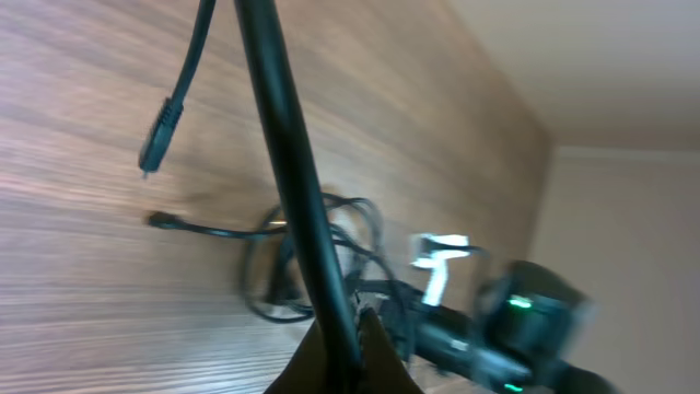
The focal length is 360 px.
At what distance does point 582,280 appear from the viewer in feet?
2.825

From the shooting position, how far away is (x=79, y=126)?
246 millimetres

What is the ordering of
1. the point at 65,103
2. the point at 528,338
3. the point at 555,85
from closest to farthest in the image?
1. the point at 65,103
2. the point at 528,338
3. the point at 555,85

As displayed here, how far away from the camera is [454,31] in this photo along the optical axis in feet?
1.781

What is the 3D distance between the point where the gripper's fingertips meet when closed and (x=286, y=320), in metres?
0.326

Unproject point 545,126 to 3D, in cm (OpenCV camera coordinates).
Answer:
(47.4, -17.5, 86.1)

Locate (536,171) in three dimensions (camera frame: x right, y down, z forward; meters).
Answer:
(0.457, -0.066, 0.870)

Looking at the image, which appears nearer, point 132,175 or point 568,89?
point 132,175

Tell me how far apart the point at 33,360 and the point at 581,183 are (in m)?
1.068

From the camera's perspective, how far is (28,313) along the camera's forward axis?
9.51 inches

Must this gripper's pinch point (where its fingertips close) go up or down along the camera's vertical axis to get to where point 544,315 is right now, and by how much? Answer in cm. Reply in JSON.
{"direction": "down", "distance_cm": 6.3}

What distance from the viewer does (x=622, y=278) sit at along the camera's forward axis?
0.809 metres

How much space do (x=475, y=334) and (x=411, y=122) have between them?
0.293 meters

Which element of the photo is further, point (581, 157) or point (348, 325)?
point (581, 157)

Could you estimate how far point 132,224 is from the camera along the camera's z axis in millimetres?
278

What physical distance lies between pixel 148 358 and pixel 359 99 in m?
0.339

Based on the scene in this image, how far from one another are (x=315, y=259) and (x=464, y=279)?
67.5cm

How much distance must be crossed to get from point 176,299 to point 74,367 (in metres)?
0.081

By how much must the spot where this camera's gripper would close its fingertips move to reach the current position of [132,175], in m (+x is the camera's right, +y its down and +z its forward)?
(-0.168, -0.051, 0.178)

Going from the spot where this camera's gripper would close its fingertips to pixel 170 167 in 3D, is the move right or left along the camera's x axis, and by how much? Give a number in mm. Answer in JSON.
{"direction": "left", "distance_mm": 148}

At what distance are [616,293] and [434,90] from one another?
682mm

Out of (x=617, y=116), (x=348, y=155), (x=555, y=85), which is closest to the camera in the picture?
(x=348, y=155)

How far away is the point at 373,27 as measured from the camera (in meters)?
0.425

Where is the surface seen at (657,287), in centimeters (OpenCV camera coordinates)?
(66.9, 19.4, 76.4)

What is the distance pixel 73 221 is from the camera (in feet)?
0.823

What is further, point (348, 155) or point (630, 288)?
point (630, 288)

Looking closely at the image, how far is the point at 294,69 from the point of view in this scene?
1.177ft
